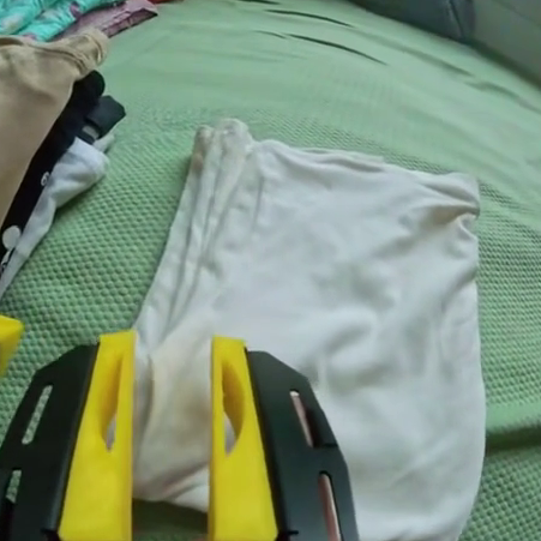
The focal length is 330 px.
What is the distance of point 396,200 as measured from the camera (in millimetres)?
286

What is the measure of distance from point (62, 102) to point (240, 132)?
0.14 metres

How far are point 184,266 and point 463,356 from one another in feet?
0.68

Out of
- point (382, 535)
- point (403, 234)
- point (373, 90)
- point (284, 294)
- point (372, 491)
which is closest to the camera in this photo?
point (382, 535)

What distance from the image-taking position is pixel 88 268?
0.770 ft

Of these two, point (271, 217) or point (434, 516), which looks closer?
point (434, 516)

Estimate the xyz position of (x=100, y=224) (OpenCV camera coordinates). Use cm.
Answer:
(-14.0, -4.4, 26.0)

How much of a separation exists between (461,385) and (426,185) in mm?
177

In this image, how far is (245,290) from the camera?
0.760 feet

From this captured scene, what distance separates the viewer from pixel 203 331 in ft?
0.67

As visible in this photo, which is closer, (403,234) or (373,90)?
(403,234)

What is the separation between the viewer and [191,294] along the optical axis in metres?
0.23

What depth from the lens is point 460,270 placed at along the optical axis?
253mm

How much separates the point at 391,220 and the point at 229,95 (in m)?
0.27

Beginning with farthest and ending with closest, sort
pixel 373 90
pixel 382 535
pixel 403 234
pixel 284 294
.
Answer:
pixel 373 90
pixel 403 234
pixel 284 294
pixel 382 535

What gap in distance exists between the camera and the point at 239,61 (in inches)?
19.42

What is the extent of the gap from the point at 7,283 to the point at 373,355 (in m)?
0.28

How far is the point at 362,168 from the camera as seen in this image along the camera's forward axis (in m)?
0.30

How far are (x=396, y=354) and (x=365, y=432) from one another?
0.06 m

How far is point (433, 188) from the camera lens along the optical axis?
29.7cm

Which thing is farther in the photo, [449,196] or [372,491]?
[449,196]

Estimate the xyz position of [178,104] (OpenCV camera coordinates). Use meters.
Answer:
(-0.102, -0.210, 0.390)

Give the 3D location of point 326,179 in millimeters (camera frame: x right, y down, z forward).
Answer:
(50, -78, 291)
